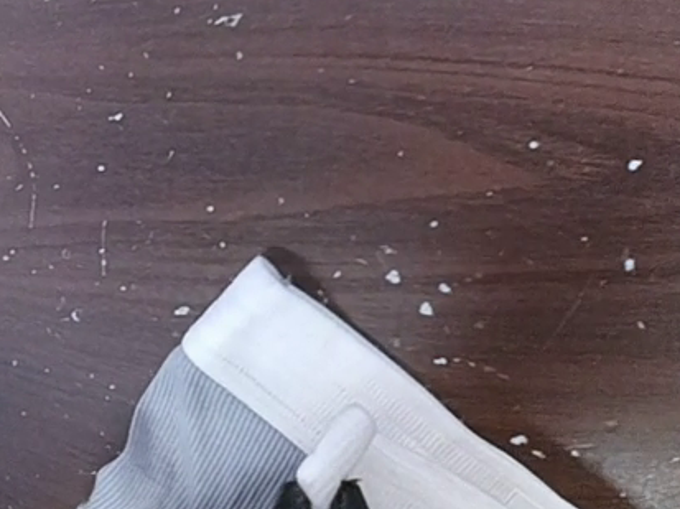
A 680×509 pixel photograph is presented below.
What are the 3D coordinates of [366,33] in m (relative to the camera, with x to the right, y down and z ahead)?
(0.008, -0.063, 0.151)

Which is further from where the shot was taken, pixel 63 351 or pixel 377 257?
pixel 63 351

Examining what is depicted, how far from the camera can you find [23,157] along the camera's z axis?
0.615 ft

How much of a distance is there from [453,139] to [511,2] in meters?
0.043

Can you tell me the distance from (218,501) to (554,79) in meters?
0.153

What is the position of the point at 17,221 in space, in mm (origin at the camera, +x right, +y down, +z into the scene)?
(-122, -11, 188)

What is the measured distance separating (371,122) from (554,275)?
0.064 meters

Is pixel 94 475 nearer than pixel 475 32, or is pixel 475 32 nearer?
pixel 475 32

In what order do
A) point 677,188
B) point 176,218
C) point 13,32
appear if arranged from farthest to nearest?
point 13,32 → point 176,218 → point 677,188

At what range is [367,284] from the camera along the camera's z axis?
0.496ft

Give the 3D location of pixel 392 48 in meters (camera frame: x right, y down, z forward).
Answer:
(0.015, -0.057, 0.149)

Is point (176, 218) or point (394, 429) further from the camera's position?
point (176, 218)

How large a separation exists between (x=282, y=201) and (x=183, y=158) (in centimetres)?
3.6

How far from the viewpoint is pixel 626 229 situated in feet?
0.435

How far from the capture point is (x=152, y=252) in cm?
17.0

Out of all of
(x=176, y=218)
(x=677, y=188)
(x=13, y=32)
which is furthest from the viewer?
(x=13, y=32)

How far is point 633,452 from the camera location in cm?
13.1

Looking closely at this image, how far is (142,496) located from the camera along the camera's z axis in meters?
0.161

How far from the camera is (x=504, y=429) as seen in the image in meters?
0.141

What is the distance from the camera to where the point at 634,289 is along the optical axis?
13.2cm

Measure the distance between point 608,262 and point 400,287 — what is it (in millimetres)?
56

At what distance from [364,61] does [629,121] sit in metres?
0.075

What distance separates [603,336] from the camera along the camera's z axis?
134mm
